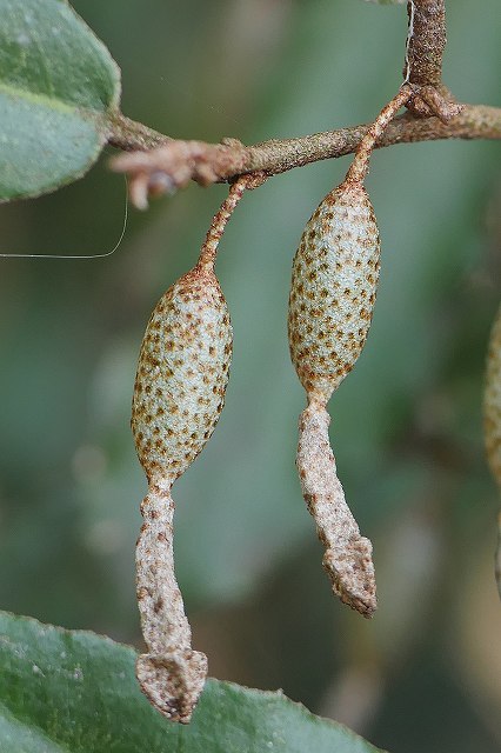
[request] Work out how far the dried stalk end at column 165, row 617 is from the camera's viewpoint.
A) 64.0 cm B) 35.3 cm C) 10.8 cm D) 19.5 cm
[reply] C
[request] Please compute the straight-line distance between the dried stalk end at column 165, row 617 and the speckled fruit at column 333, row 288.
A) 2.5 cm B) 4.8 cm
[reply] A
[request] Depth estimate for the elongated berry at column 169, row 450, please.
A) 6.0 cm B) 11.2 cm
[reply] B
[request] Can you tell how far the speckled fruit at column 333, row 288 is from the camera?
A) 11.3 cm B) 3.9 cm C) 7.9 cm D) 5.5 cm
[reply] A
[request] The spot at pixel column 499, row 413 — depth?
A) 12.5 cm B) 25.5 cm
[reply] A
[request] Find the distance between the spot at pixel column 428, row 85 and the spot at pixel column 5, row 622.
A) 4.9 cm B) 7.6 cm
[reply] A
